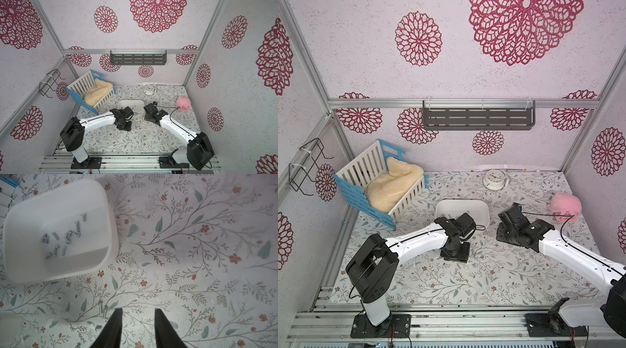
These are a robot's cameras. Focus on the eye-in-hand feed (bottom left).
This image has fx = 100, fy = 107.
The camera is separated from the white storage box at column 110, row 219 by 0.167 m.
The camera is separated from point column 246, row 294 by 0.178 m.
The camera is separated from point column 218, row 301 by 0.185 m.
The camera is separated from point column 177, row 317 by 0.197 m.
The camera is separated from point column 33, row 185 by 0.290 m.
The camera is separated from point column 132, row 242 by 0.224 m.
